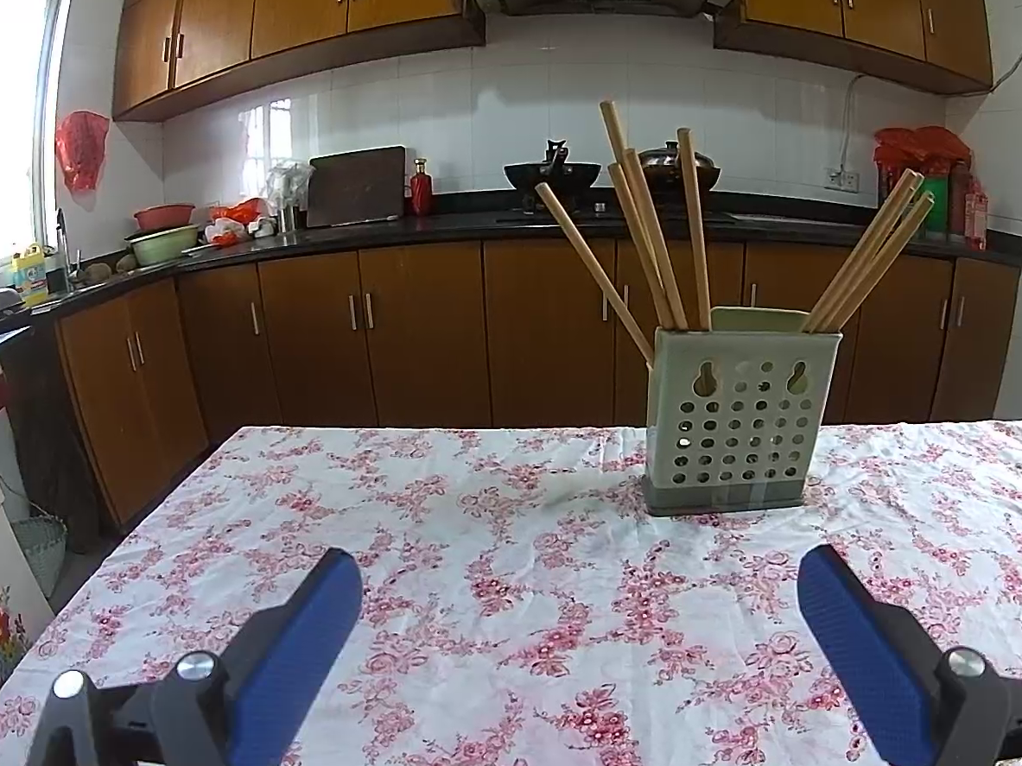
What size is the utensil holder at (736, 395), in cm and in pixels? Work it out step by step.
Actual size: about 15.1 cm
Edges: (738, 510), (747, 307)
Size in the image = sqrt((747 - 738)^2 + (510 - 307)^2) = 203 px
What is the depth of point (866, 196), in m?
1.831
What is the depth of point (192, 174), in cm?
174.0
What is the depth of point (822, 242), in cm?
139.0
